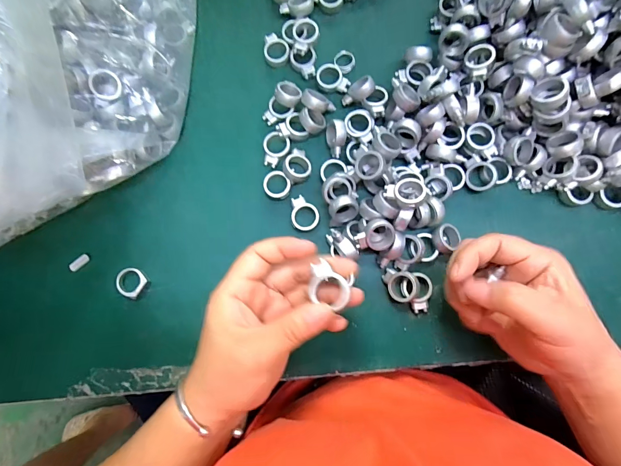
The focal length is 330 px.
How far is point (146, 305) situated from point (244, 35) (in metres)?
0.292

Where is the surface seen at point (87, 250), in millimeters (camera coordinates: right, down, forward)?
(-217, 17, 317)

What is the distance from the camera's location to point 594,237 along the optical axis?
0.980 feet

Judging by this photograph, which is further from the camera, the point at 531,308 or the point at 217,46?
the point at 217,46

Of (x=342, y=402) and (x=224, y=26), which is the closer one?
(x=342, y=402)

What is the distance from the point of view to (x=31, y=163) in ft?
0.744

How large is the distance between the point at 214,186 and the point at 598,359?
0.319m

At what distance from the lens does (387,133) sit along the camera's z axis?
0.297 meters

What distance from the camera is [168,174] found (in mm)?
322

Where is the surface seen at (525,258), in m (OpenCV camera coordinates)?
(0.141, 0.017, 0.214)

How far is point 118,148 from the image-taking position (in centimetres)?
28.6

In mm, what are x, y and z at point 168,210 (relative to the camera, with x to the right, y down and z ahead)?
(-138, -22, 318)

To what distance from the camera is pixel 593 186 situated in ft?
0.935

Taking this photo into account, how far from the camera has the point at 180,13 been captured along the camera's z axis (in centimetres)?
33.2

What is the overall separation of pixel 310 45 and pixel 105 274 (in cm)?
29.7

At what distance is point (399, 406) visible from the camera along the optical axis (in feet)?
0.810

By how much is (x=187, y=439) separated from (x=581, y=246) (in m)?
0.357

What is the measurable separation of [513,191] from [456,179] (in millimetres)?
54

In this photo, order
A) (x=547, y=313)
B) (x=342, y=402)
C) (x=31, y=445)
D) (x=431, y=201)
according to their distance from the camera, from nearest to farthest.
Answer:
(x=547, y=313)
(x=342, y=402)
(x=431, y=201)
(x=31, y=445)

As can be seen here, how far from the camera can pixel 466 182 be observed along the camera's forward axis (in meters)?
0.302

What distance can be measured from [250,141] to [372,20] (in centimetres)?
18.1

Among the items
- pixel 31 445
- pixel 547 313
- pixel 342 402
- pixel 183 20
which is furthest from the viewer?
pixel 31 445
